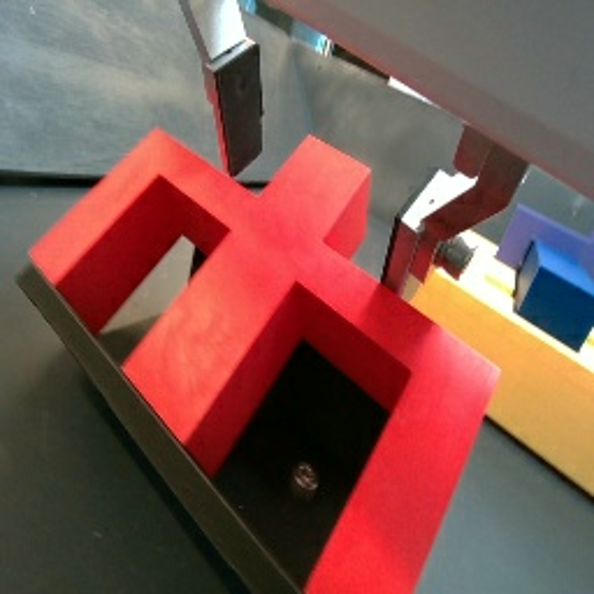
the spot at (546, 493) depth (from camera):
8 in.
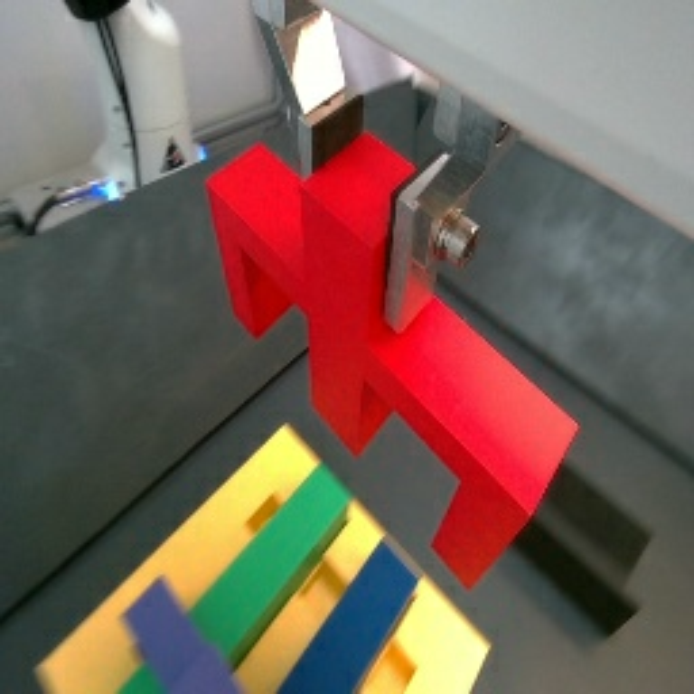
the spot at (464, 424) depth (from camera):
5 in.
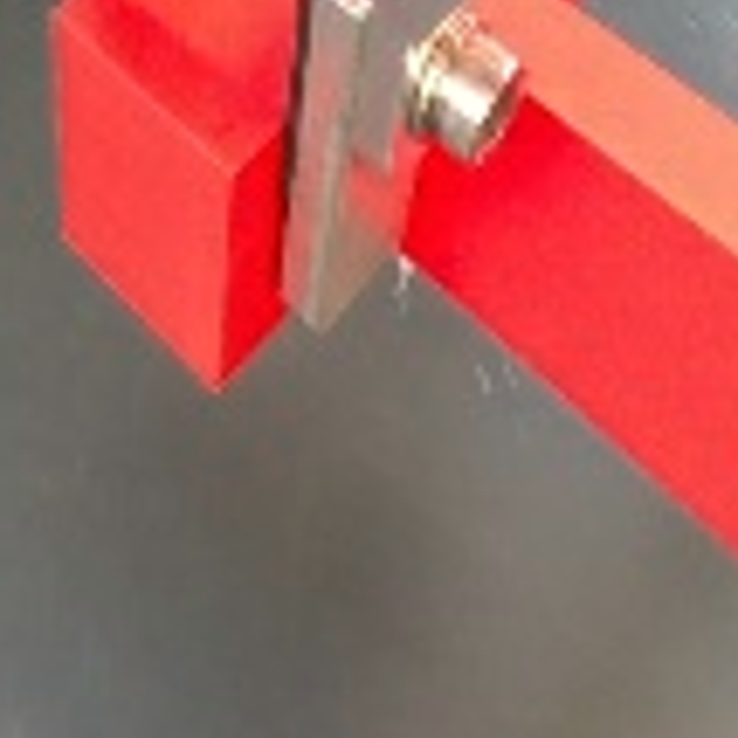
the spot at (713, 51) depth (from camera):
11 in.
